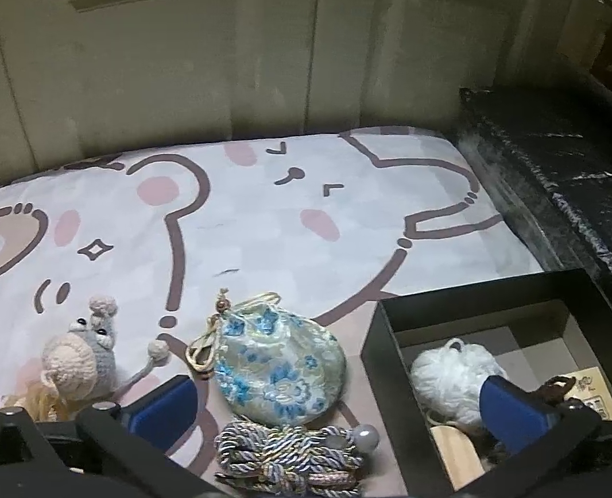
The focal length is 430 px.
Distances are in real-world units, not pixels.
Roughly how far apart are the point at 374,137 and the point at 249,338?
1.053ft

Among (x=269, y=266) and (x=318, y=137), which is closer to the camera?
(x=269, y=266)

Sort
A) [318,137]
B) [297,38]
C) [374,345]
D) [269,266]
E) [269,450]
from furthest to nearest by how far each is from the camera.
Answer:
[318,137] → [297,38] → [269,266] → [374,345] → [269,450]

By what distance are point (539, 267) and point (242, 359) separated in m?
0.307

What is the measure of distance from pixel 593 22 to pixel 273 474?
2.118 feet

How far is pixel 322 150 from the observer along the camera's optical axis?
1.559ft

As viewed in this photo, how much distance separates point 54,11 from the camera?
1.067 ft

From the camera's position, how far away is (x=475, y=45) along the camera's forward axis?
17.98 inches

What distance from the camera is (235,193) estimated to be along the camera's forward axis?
1.384ft

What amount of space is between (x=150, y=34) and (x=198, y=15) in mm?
52

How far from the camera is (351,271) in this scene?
0.366 m

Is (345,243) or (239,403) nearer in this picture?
(239,403)

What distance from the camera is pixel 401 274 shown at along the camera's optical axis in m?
0.368

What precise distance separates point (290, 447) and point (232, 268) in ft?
0.561

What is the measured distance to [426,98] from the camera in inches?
19.94

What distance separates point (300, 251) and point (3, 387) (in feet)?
0.922

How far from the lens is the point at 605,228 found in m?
0.329

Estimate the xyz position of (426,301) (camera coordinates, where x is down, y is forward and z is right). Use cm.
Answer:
(3.4, 27.9, 8.0)

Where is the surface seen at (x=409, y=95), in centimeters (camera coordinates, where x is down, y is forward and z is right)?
(-19.2, 49.9, 12.4)

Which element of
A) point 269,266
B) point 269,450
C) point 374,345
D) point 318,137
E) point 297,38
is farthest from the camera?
point 318,137

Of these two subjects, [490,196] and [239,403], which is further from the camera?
[490,196]

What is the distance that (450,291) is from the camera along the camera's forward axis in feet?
0.918

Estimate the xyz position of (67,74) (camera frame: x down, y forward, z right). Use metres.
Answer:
(-0.188, 0.380, -0.254)
